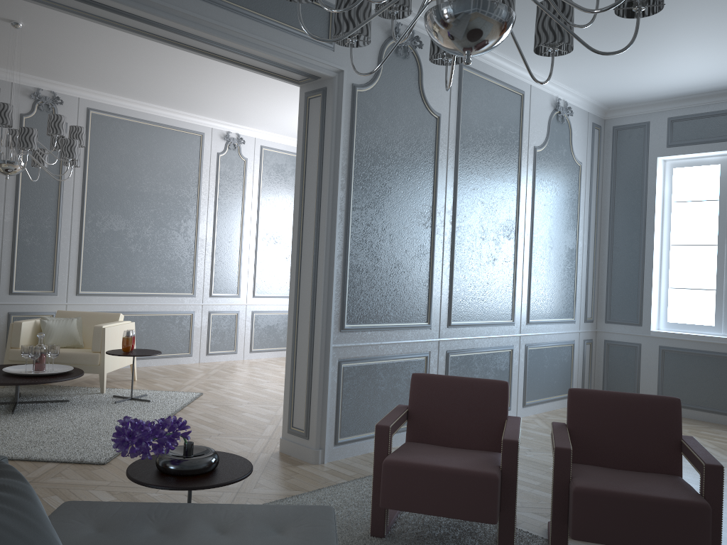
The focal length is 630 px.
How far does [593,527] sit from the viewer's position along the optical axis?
7.19 ft

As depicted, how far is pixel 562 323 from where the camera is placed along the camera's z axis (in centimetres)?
546

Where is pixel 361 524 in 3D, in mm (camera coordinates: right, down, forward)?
(-8, 1119, 2673)

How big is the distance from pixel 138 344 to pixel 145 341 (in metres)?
0.09

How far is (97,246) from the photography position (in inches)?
246

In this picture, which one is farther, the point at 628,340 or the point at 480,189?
the point at 628,340

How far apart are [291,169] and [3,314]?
3.65 metres

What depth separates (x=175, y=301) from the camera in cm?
686

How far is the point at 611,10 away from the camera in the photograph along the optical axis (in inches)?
150

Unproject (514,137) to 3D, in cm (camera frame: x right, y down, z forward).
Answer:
(117, -96, 488)

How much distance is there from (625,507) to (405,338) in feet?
6.53

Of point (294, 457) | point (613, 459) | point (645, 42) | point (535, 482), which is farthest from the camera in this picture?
point (645, 42)

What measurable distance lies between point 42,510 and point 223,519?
713 millimetres

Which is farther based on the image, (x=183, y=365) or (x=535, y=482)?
(x=183, y=365)

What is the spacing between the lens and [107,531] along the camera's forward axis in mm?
1662

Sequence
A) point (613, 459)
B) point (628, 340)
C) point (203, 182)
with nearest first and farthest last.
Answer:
point (613, 459) < point (628, 340) < point (203, 182)

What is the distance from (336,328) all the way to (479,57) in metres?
2.28

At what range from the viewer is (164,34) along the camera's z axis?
120 inches

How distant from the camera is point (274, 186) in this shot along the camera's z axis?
7.76 m

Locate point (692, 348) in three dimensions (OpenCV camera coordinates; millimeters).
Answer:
(2782, 738, 5322)

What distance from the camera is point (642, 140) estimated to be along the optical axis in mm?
5714

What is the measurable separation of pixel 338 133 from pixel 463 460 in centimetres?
195
